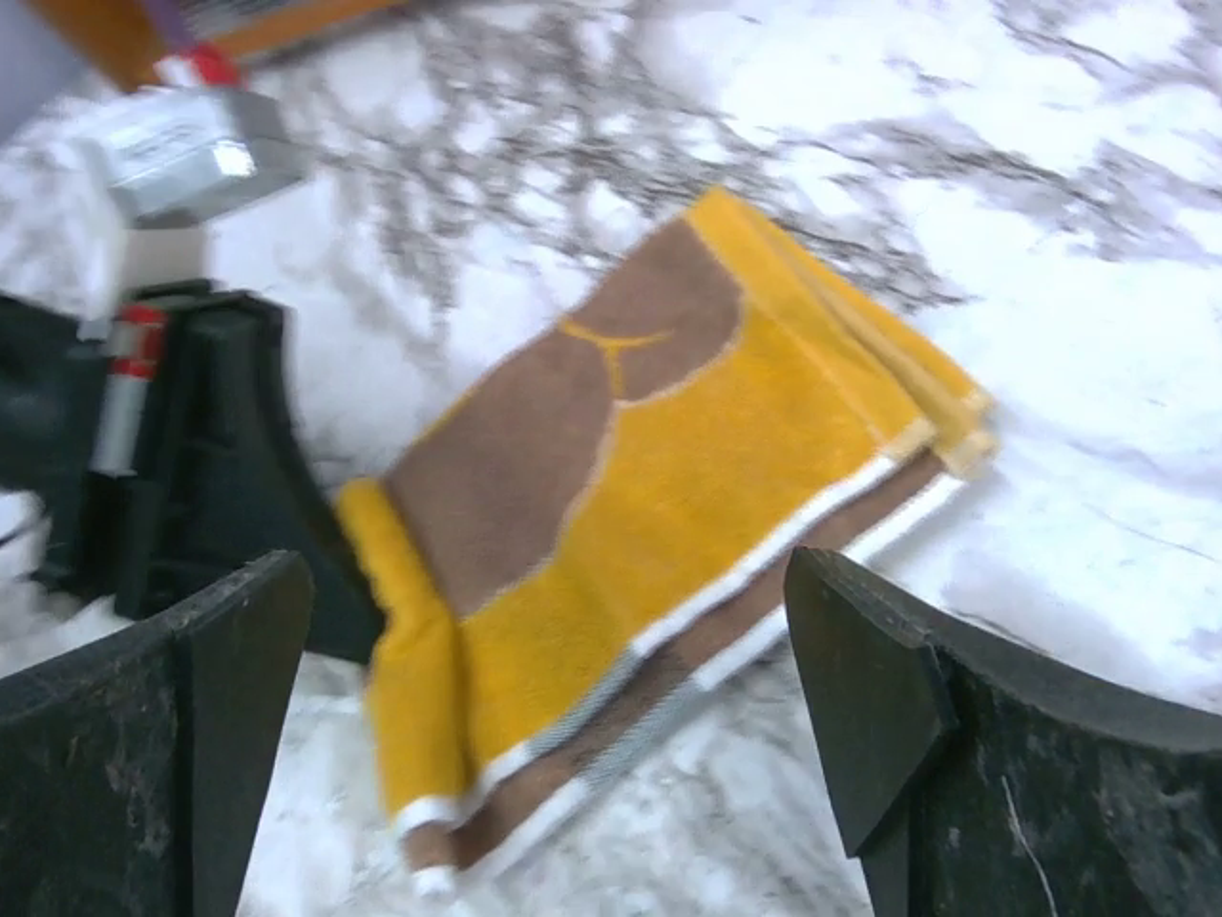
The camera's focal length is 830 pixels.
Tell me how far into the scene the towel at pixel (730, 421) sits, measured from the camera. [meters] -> 0.26m.
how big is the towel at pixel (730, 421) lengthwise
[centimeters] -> 20cm.
